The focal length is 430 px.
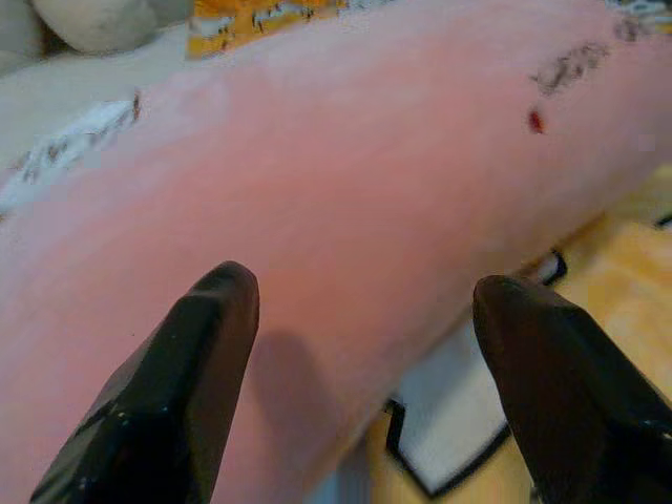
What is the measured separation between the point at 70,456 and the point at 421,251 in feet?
0.38

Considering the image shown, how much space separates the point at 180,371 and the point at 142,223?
11.2 centimetres

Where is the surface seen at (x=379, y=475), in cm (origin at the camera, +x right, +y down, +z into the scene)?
(2.0, 9.6, 18.4)

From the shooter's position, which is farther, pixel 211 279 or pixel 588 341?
pixel 211 279

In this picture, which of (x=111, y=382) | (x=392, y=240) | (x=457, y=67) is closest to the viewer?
(x=111, y=382)

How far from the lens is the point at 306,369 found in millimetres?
126

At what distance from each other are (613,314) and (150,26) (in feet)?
3.41

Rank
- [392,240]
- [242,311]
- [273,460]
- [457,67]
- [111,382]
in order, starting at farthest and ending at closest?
[457,67] → [392,240] → [273,460] → [242,311] → [111,382]

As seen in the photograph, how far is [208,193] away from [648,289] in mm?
221

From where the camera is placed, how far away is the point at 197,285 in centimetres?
8.8

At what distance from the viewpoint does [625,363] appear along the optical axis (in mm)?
66

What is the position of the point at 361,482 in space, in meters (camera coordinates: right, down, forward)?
(0.012, 0.103, 0.190)

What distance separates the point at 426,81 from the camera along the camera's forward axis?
179 millimetres

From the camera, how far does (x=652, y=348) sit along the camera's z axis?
206mm

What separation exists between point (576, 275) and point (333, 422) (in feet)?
0.58

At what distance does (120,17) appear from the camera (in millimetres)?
886

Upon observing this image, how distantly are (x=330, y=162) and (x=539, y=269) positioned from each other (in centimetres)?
14.8

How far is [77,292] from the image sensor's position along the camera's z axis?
14.9 cm

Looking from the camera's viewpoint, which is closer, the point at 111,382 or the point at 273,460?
the point at 111,382

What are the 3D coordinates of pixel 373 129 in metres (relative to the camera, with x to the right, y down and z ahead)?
(0.015, -0.047, 0.167)

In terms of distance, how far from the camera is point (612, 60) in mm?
195

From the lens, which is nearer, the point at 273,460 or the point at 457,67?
the point at 273,460

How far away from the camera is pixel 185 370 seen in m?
0.06
